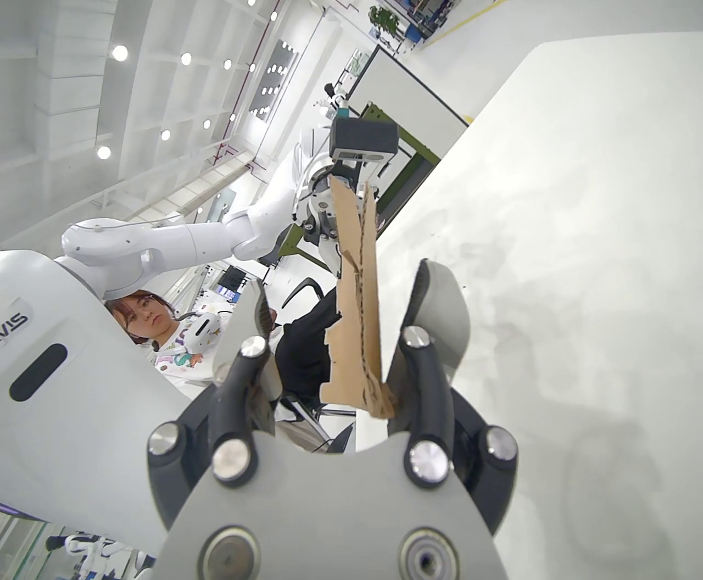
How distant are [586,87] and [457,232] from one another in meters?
0.240

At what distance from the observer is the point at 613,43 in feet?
0.924

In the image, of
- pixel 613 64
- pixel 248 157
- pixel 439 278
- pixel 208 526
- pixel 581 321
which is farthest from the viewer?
pixel 248 157

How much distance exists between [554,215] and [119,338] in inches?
22.68

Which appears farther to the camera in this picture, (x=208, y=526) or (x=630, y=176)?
(x=630, y=176)

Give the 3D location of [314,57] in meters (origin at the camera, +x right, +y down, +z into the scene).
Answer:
(-0.617, -3.834, 4.434)

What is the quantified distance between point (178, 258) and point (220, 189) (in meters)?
5.493

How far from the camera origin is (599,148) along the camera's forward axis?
25.5cm

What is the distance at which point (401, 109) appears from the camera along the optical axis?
51.55 inches

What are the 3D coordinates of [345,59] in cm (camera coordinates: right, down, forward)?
(-7.2, -369.0, 431.0)

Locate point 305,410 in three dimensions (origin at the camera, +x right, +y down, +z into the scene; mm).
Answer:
(-142, 434, 826)

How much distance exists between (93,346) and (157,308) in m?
0.619

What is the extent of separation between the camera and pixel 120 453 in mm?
298

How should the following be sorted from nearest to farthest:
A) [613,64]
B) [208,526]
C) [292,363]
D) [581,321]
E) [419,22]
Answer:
[208,526] → [581,321] → [613,64] → [292,363] → [419,22]

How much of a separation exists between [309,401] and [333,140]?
2.450ft

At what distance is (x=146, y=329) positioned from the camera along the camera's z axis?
2.663ft

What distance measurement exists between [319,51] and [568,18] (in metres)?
4.611

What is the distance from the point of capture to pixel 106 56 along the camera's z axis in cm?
309.5

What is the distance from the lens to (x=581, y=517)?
14.5 centimetres

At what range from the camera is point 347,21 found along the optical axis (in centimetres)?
401.6

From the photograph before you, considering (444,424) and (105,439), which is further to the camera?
(105,439)

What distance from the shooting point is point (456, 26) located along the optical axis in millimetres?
2244

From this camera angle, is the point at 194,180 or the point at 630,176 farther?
the point at 194,180
